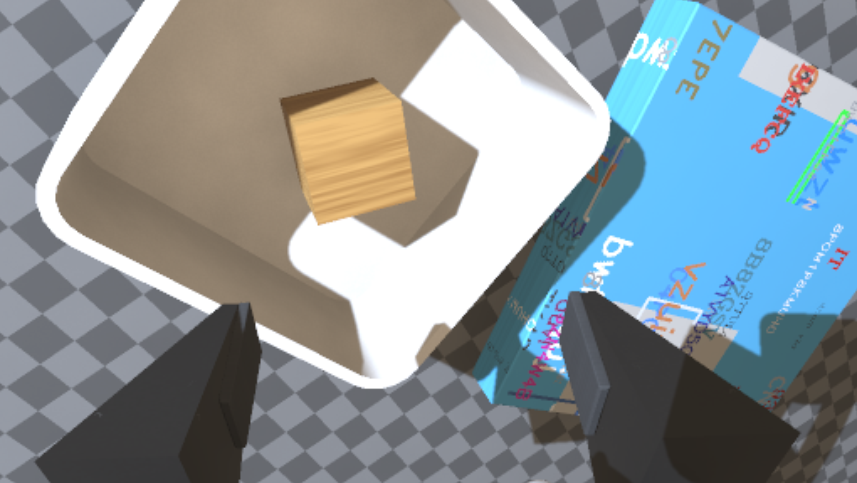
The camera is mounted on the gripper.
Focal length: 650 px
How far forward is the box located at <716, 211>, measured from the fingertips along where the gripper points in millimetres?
Looks like 117 millimeters.

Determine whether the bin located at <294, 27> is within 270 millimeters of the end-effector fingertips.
yes

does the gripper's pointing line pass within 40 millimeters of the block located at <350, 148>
yes

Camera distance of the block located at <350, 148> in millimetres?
200 millimeters from the camera.

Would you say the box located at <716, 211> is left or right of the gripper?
Right, that's it.

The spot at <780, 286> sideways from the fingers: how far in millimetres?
Best guess: 182 millimeters to the right.

